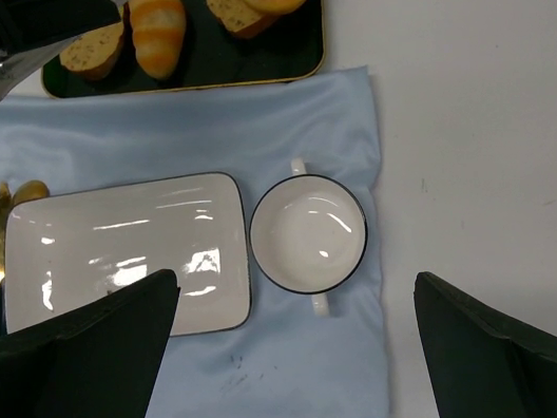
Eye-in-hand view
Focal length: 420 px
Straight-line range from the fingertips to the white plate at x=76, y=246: 36.4 centimetres.
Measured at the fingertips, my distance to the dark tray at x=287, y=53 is 36.1 centimetres.
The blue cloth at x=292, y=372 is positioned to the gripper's left.
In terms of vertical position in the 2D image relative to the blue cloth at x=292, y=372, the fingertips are further up.
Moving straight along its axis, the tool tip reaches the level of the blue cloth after 6.8 centimetres.
